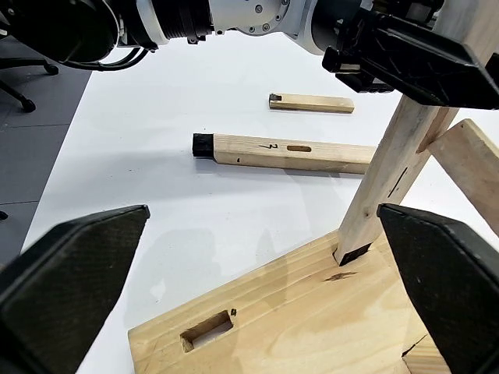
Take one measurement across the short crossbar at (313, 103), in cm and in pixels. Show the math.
Physical span ≈ 13.6 cm
Edges: (269, 100), (354, 106)
Span in the image = √((354 - 269)² + (106 - 100)²) = 85 px
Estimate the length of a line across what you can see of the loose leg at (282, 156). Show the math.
Physical span ≈ 3.8 cm
Edges: (281, 168), (284, 139)
Span in the image = √((284 - 281)² + (168 - 139)²) = 29 px
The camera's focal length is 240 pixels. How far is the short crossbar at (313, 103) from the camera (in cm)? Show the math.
Distance = focal length · physical span / span in the image = 240 · 13.6 / 85 = 38.4 cm
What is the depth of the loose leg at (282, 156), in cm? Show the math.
Distance = focal length · physical span / span in the image = 240 · 3.8 / 29 = 31.4 cm
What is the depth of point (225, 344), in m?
0.172
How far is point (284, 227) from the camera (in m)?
0.261
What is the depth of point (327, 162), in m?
0.300
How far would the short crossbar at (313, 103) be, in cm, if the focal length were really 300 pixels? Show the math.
Distance = focal length · physical span / span in the image = 300 · 13.6 / 85 = 48.0 cm
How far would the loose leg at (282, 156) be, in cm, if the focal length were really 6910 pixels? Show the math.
Distance = focal length · physical span / span in the image = 6910 · 3.8 / 29 = 905.4 cm
